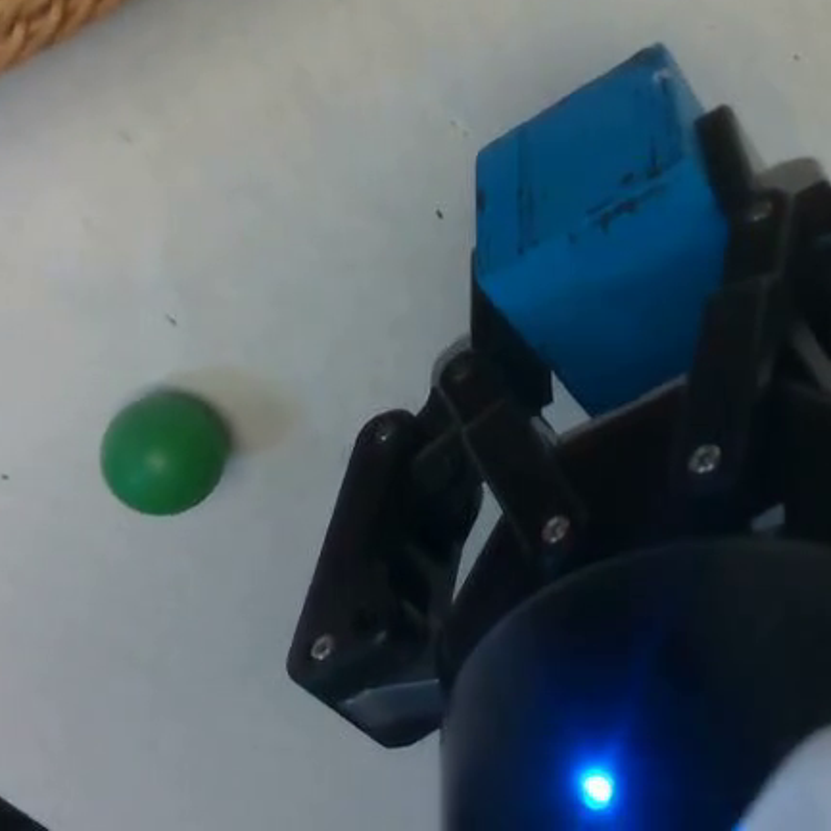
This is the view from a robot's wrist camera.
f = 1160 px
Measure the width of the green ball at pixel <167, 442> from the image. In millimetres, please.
44 millimetres.

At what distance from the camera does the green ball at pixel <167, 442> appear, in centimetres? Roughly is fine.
40 centimetres.

